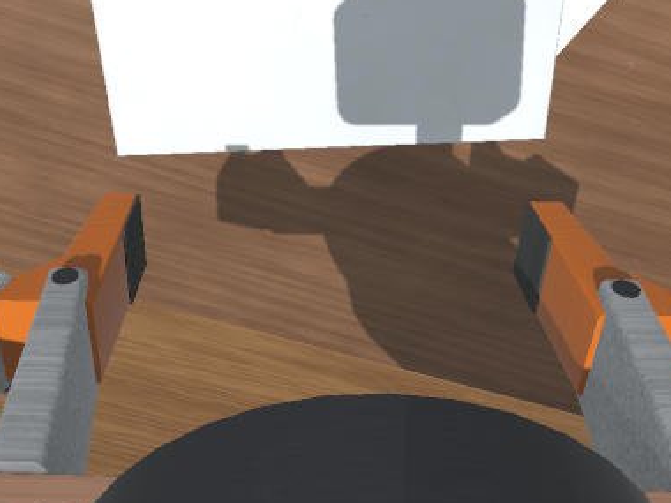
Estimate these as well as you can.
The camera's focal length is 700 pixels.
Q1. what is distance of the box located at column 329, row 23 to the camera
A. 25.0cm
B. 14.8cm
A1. A. 25.0cm

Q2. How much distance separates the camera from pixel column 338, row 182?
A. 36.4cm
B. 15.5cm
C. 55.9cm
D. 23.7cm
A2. A. 36.4cm

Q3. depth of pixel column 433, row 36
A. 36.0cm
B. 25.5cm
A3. B. 25.5cm

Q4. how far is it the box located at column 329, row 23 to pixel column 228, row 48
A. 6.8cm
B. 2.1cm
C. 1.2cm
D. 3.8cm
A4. D. 3.8cm

